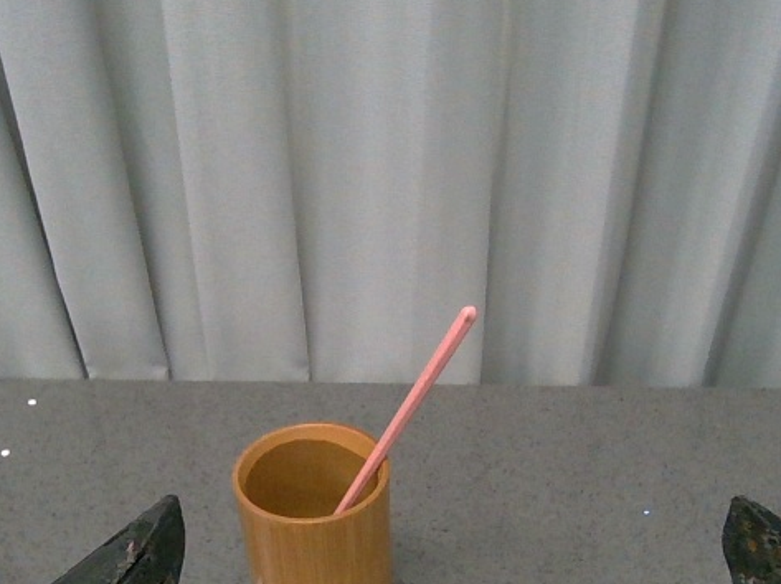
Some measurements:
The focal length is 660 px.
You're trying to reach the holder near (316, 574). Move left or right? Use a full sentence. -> The lateral correction needed for the holder near (316, 574) is to the left.
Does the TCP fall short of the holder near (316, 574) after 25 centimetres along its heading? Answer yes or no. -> no
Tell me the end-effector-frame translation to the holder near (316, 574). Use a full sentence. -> The hand-frame displacement from the fingertips to the holder near (316, 574) is 4.4 centimetres to the left, 18.3 centimetres down and 15.4 centimetres forward.
